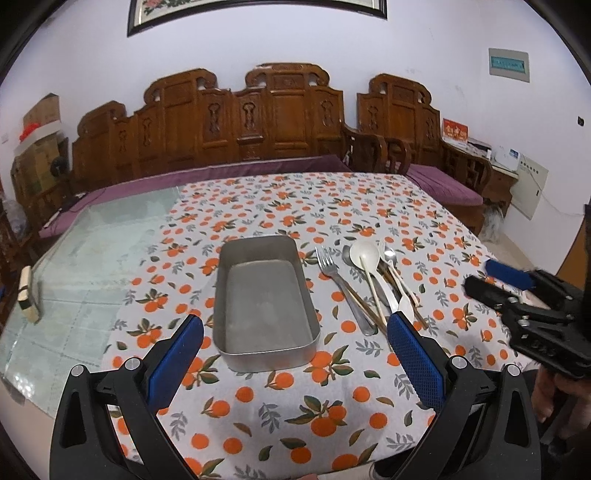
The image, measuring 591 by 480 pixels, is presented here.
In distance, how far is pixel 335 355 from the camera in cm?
26.8

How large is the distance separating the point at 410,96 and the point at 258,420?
184.6 cm

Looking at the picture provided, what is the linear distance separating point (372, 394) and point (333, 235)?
328mm

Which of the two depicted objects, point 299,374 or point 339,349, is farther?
point 339,349

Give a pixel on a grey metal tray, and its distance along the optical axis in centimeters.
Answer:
[264, 299], 33.9 centimeters

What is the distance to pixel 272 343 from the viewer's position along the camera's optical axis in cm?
28.1

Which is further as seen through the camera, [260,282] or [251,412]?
[260,282]

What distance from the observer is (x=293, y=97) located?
1.173 meters

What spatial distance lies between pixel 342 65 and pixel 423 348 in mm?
1636

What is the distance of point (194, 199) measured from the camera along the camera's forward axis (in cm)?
62.7

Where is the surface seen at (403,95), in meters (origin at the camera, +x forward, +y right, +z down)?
(1.186, 0.761, -1.100)

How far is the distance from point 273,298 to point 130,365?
28.4cm

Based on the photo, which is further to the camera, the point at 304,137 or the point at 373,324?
the point at 304,137

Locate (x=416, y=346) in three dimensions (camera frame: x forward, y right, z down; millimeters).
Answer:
(81, 52, 41)

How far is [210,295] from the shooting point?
34.4 cm

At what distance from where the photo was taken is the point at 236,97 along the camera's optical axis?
1.133 meters

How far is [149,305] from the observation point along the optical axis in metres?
0.318

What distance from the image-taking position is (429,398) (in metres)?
0.062
